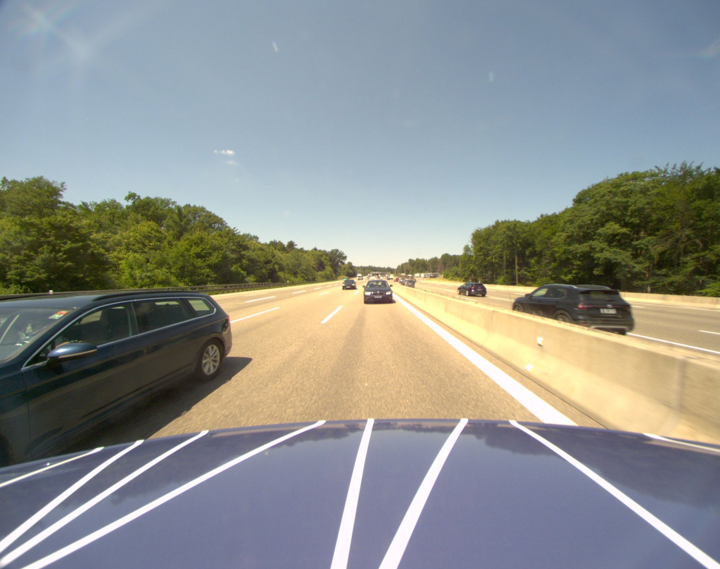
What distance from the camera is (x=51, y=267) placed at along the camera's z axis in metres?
21.7

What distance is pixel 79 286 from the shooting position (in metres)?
24.0

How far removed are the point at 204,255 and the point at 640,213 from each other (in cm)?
6932

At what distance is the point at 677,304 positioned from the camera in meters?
5.43

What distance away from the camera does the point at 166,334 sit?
426 cm

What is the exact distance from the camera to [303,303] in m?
19.2

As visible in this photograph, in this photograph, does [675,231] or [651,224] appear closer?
[675,231]

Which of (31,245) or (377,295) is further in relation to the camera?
(31,245)

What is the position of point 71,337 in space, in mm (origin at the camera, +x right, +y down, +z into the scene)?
(-2645, 487, 2669)

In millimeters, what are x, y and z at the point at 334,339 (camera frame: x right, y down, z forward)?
(-704, 1506, 7715)

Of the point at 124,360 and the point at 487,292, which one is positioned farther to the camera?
the point at 487,292

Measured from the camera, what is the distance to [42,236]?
22105 mm

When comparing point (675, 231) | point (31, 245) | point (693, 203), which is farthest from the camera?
point (675, 231)

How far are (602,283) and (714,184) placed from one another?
2568 cm

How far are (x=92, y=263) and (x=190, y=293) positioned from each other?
7.71m

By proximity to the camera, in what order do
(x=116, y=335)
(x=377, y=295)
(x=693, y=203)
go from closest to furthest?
(x=116, y=335), (x=377, y=295), (x=693, y=203)

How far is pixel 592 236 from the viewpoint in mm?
50744

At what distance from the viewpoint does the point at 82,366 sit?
247 cm

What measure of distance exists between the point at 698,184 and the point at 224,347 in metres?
65.0

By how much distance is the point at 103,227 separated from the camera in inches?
1855

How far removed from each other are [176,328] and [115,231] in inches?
2266

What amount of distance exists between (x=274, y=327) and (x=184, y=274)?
34836 mm

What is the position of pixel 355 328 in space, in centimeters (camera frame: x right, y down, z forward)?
(-14, 147, 930)
